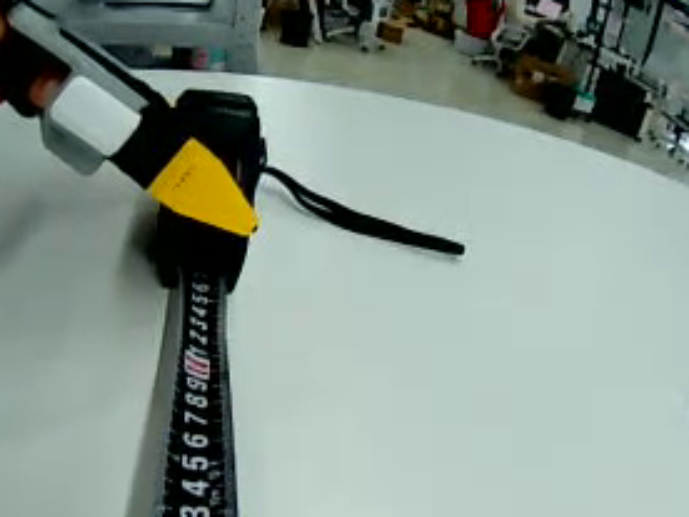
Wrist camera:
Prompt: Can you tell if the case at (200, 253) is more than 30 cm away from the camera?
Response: No.

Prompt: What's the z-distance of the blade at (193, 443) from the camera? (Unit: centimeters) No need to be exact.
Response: About 14 cm.

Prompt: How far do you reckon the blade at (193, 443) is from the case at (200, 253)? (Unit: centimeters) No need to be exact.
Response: About 12 cm.

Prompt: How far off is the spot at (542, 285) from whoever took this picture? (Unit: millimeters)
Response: About 343 mm.

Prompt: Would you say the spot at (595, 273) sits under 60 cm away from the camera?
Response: Yes.

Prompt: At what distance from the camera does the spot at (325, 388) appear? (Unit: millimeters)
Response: About 221 mm.

